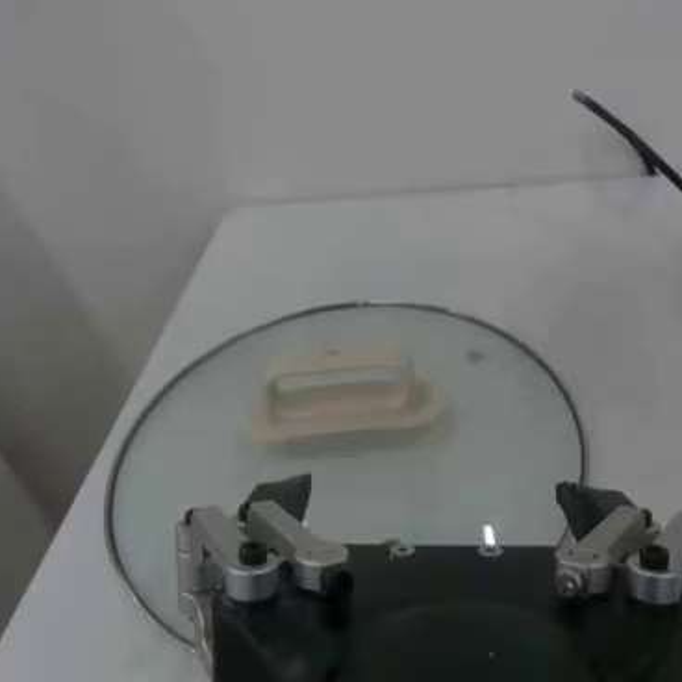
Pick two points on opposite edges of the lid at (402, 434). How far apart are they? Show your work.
Real span ≈ 28.8 cm
Edges: (105, 513), (566, 391)
Span in the image = sqrt((566 - 105)^2 + (513 - 391)^2) = 477 px
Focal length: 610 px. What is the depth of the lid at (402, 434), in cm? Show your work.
Distance from the camera = focal length * real span / span in the image = 610 * 28.8 / 477 = 36.8 cm
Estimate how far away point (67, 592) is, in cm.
31.7
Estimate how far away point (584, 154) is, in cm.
61.9
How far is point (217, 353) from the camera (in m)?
0.448
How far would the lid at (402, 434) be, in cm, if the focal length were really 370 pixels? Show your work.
Distance from the camera = focal length * real span / span in the image = 370 * 28.8 / 477 = 22.3 cm
